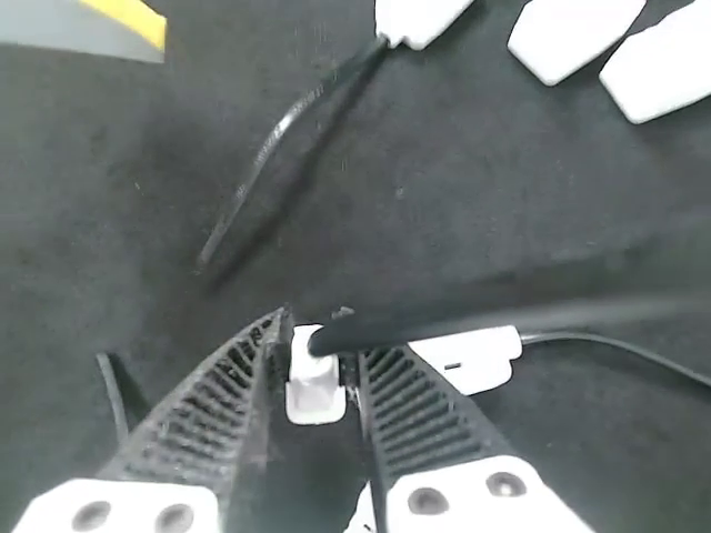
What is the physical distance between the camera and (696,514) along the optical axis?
0.162 m

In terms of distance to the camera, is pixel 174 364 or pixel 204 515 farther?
pixel 174 364

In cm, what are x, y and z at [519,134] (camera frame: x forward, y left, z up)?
(20.4, -6.9, 5.0)

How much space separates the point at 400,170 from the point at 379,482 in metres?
0.137

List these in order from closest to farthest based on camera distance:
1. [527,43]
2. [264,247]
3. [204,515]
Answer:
[204,515] < [264,247] < [527,43]

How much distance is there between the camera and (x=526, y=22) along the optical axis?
205 millimetres

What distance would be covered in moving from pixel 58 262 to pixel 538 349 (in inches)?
6.91

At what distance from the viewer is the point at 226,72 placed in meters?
0.211

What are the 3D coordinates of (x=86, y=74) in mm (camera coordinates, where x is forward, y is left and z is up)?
(209, 109, 76)

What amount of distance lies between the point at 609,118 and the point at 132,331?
0.202 meters

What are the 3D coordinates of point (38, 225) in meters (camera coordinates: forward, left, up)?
(0.190, 0.116, 0.012)

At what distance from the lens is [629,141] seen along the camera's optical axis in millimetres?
204

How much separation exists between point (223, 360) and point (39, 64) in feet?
0.584

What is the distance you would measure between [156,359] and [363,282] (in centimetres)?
7.7

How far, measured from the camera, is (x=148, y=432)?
0.088m

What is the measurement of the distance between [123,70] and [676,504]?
0.259 metres

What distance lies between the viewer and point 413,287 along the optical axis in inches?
7.23

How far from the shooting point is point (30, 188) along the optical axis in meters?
0.194

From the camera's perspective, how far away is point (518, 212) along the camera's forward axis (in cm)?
19.4

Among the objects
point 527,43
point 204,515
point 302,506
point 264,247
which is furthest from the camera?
point 527,43

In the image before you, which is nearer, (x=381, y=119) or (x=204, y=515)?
(x=204, y=515)

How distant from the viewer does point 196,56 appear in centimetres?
21.3

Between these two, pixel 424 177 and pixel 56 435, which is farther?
pixel 424 177
